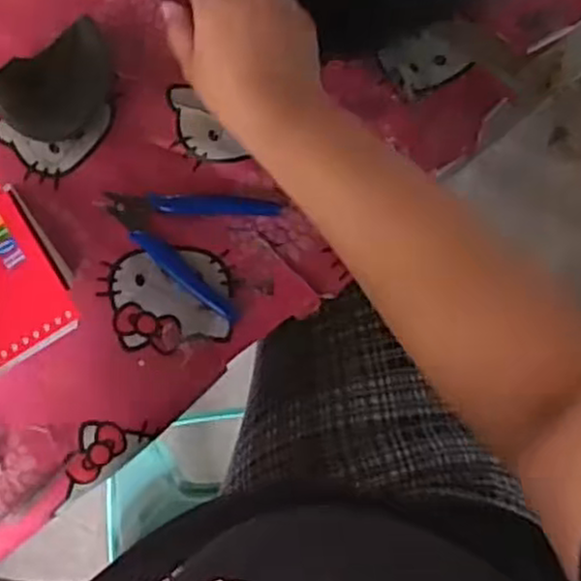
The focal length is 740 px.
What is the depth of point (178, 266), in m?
0.513
